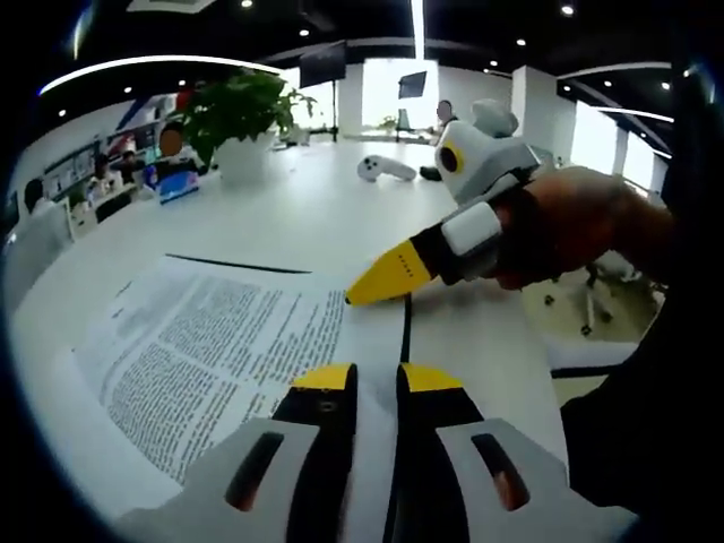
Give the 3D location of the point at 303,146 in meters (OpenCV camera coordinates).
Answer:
(-0.449, -0.765, 1.374)

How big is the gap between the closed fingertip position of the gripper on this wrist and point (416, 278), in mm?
51

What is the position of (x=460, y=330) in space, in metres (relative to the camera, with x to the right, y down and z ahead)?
(0.061, 0.046, 0.154)

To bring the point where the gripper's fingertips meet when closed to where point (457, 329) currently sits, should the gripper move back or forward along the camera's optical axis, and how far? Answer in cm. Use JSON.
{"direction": "forward", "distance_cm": 3.0}

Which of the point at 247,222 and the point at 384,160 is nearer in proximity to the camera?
the point at 247,222

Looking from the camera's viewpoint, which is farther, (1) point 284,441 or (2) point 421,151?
(2) point 421,151

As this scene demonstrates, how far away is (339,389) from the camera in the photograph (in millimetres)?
86

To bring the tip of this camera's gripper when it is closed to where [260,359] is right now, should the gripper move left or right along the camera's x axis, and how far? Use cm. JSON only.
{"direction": "left", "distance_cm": 6.5}

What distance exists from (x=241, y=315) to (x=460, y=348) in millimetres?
155

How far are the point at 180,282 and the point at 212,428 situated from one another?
0.534ft

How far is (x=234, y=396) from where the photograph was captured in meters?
0.101

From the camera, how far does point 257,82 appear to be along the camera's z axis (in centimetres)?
36.4

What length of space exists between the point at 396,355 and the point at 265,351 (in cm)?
8.0

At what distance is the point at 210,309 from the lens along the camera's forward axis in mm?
156

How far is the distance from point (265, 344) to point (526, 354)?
0.174 meters

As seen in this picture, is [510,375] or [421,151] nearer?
[510,375]

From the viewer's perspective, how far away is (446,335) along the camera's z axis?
0.151 metres

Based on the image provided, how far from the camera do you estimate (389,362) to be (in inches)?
5.08

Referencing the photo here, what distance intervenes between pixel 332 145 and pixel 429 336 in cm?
145.9

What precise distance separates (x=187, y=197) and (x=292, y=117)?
1.170ft

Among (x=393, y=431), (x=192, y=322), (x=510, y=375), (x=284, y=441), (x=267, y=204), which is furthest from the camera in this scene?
(x=267, y=204)

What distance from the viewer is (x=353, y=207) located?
353 millimetres

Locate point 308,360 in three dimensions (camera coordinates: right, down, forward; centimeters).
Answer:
(-3.8, 5.5, 12.8)

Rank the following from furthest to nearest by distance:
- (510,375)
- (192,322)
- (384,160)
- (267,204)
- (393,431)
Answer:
(384,160) > (267,204) > (192,322) > (510,375) > (393,431)

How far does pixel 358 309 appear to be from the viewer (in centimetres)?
16.6

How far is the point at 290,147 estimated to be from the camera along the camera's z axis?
140.3 centimetres

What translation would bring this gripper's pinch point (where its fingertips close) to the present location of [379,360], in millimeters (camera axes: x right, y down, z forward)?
(6, 4, 6)
